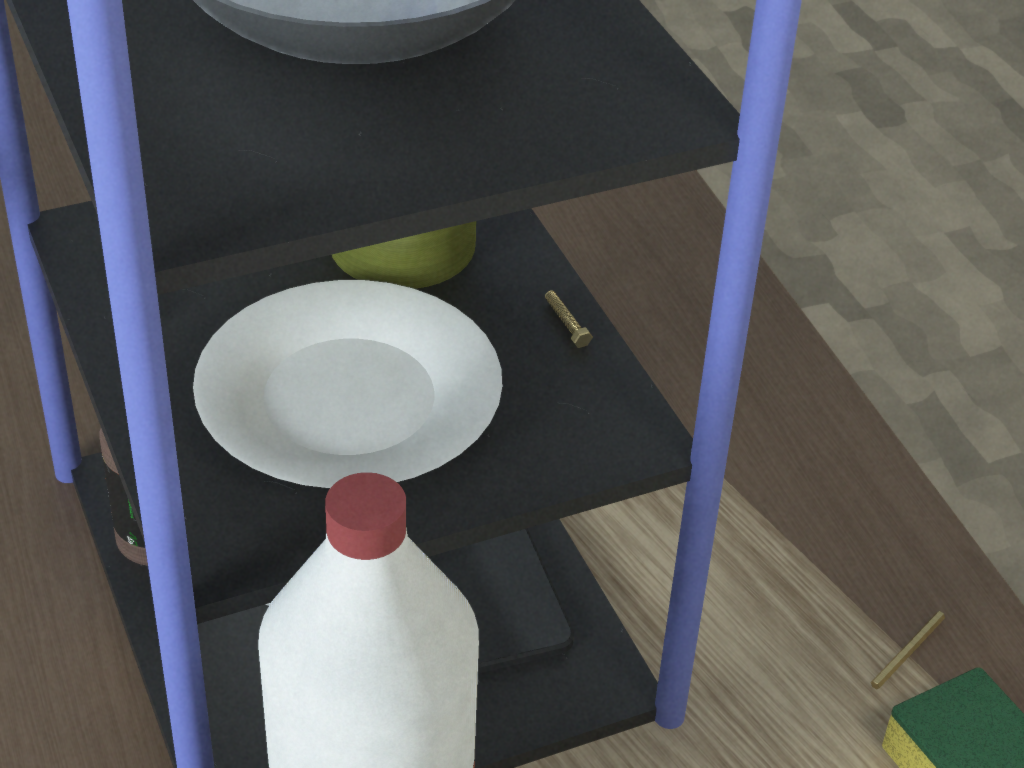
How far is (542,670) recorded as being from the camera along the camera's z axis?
1.014 metres

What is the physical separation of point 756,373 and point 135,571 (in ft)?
1.386

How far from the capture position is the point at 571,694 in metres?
1.003

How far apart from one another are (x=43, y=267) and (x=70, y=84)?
0.734 feet

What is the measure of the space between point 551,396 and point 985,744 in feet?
0.964

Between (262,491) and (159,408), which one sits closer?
(159,408)

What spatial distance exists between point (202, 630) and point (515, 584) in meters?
0.176

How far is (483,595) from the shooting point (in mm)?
1041

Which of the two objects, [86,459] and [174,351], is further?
[86,459]

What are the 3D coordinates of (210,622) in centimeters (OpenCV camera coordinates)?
(-16.7, 13.2, 103.0)

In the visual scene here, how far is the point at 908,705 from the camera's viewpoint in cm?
97.5

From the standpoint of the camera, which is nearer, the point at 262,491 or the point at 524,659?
the point at 262,491

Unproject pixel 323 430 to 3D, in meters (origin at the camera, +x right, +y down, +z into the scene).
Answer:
(-0.089, 0.022, 0.874)

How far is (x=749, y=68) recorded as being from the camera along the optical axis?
2.375 ft

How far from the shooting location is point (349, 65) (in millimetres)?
774

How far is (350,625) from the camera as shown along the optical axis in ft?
2.297

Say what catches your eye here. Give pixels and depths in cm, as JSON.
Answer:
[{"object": "plate", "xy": [347, 382], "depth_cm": 89.9}]

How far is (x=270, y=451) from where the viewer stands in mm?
852
